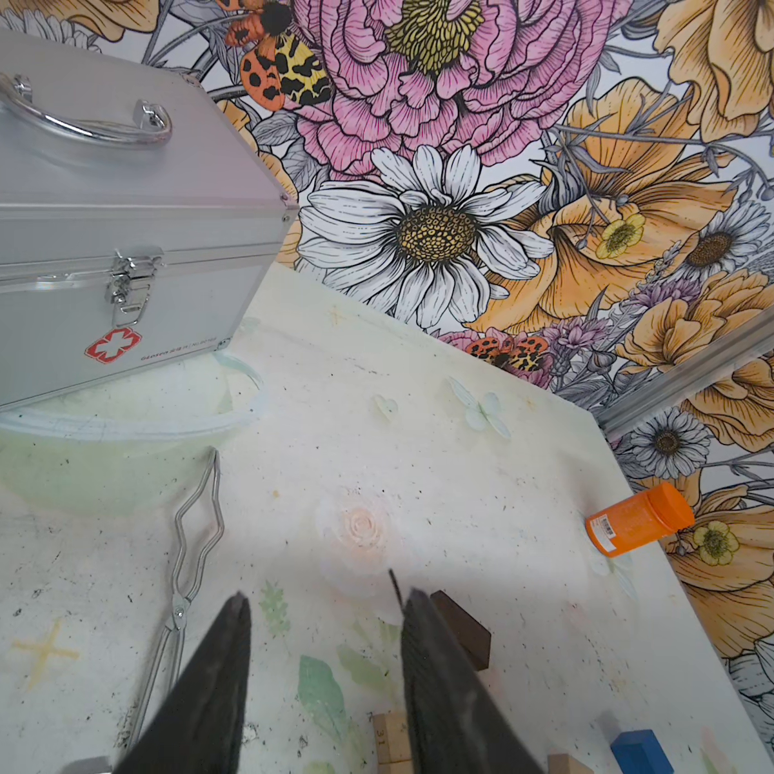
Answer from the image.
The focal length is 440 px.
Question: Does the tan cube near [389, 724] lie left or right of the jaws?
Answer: From the hand's current position, the tan cube near [389, 724] is to the right.

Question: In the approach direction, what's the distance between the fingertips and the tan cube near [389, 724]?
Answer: In the gripper's forward direction, the gap from the tips to the tan cube near [389, 724] measures 0.102 m.

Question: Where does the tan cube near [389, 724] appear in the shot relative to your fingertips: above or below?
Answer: The tan cube near [389, 724] appears below the fingertips in the shot.

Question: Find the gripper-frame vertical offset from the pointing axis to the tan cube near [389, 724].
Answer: The up/down move of the end effector in its own frame that lines it up with the tan cube near [389, 724] is 0.245 m down.

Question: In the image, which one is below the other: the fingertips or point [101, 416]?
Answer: The fingertips appear below point [101, 416] in the image.

